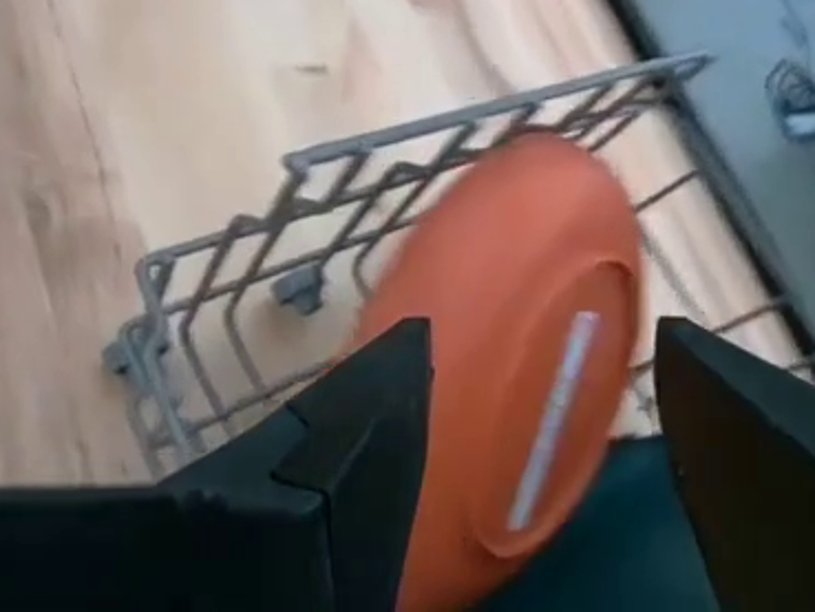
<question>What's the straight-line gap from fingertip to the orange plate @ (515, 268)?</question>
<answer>4.9 in.</answer>
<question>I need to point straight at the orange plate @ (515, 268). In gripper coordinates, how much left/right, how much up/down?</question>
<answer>Right: 0.1 in, then down: 1.6 in.</answer>
